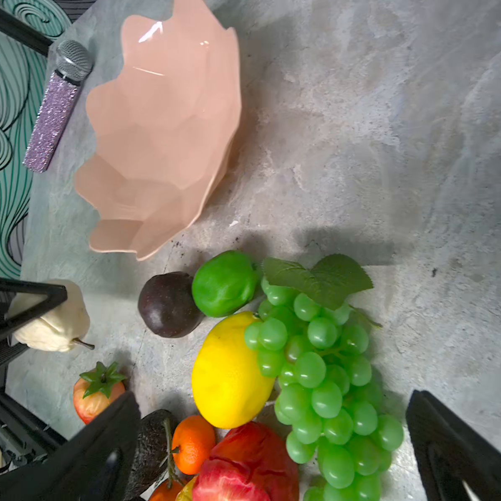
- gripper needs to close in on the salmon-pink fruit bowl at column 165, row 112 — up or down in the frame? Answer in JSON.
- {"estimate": "up"}
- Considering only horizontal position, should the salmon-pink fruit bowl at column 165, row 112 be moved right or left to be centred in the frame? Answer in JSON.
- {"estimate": "right"}
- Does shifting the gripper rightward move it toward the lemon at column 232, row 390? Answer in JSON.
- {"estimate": false}
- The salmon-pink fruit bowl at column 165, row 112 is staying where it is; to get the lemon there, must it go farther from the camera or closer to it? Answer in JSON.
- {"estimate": "farther"}
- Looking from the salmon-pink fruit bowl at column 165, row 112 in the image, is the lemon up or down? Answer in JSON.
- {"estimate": "down"}
